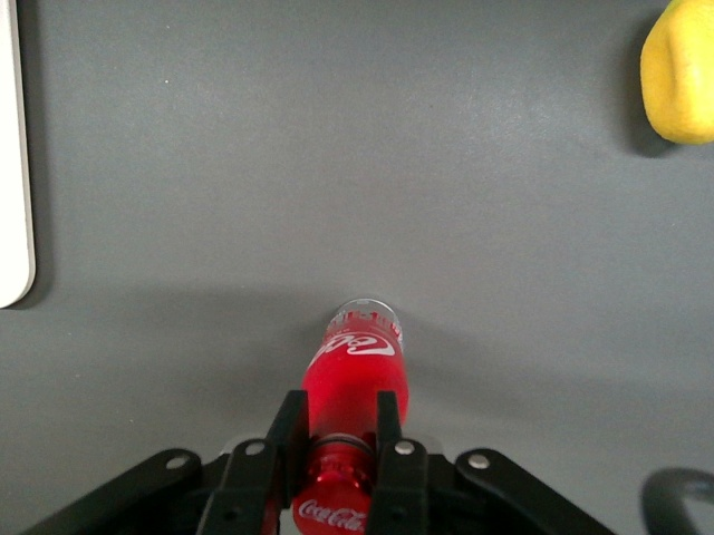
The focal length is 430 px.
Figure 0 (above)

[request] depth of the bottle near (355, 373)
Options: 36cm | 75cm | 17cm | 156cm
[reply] 17cm
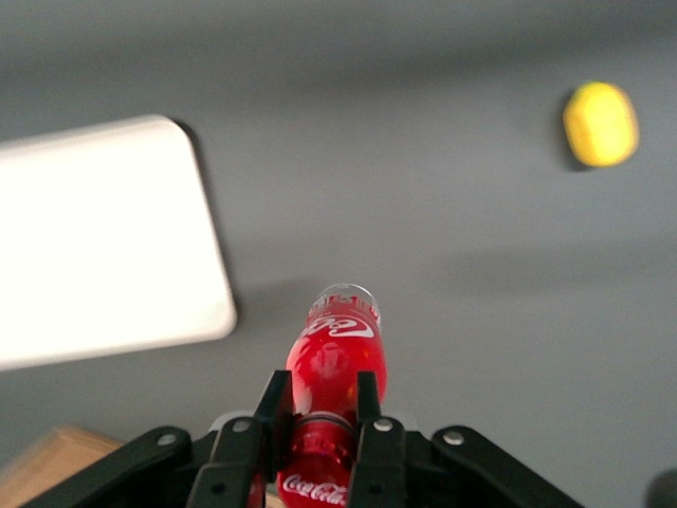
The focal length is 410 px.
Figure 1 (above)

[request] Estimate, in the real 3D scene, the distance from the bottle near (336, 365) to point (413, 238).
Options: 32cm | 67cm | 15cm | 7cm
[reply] 32cm
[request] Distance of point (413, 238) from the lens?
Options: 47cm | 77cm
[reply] 47cm
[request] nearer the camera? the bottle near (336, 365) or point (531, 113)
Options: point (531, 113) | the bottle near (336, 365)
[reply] the bottle near (336, 365)
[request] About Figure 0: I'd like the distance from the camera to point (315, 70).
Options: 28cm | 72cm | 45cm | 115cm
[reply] 28cm
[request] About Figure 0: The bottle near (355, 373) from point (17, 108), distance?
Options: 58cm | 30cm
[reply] 30cm
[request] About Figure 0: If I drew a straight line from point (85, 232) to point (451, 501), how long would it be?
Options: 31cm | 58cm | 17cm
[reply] 31cm
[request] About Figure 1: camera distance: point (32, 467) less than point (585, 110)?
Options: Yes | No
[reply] No
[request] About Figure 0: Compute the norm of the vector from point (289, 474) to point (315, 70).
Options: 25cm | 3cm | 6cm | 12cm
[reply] 25cm
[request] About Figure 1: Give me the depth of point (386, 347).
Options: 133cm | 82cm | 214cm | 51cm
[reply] 51cm
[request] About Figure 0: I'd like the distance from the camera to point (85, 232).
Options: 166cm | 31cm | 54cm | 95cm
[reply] 31cm
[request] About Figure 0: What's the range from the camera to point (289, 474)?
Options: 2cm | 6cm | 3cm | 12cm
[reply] 12cm
